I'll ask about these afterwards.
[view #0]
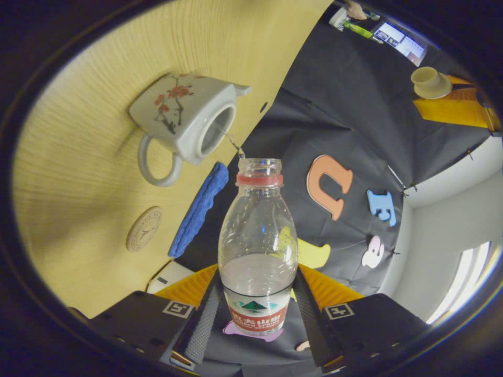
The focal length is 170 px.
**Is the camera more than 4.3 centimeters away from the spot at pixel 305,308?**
yep

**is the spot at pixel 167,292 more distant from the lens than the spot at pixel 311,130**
nope

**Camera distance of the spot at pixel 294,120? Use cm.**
88.4

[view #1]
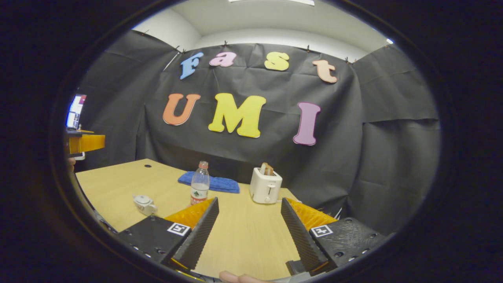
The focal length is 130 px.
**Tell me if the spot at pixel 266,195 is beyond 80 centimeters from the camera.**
nope

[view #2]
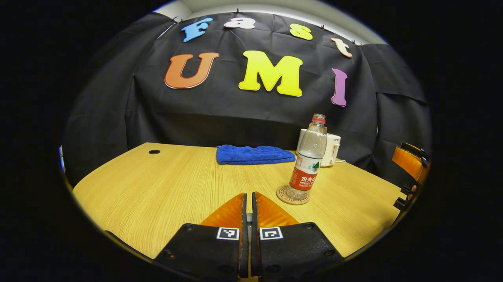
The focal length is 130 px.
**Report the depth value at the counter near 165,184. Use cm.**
24.0

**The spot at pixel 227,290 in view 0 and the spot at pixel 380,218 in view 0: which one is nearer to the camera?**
spot at pixel 227,290 in view 0

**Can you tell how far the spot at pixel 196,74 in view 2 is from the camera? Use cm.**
51.7

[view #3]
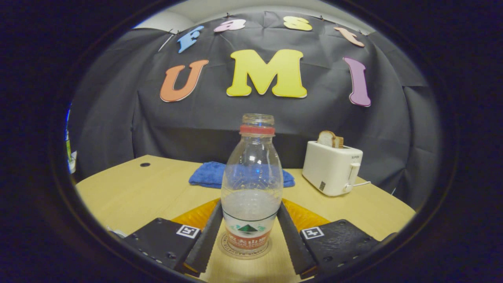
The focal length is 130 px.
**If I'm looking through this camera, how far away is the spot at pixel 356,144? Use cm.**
45.8

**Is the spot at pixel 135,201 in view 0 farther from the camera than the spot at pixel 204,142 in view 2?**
nope

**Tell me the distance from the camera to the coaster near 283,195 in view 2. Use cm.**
26.2

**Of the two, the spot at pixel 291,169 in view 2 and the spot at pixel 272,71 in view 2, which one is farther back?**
spot at pixel 272,71 in view 2

